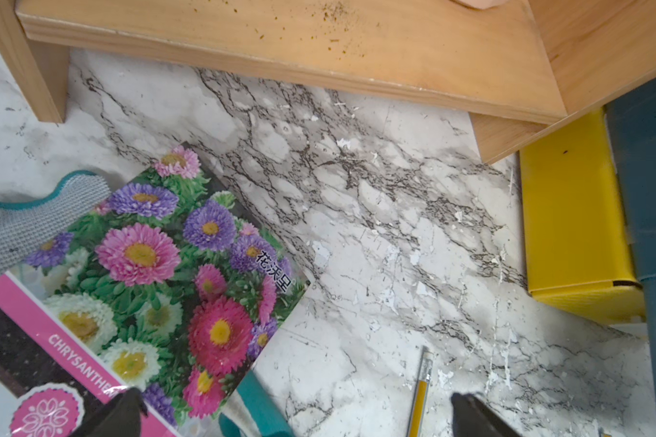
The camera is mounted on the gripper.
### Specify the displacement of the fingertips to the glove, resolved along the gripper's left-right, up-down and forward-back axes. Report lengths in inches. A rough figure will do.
The move is 5 inches left, 1 inch up and 3 inches forward.

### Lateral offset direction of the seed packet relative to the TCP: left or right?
Pretty sure it's left.

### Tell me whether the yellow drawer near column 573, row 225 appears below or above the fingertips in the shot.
In the shot, the yellow drawer near column 573, row 225 is above the fingertips.

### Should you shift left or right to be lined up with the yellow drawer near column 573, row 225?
The yellow drawer? right.

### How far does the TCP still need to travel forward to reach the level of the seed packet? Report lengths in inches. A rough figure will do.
3 inches along the approach axis.

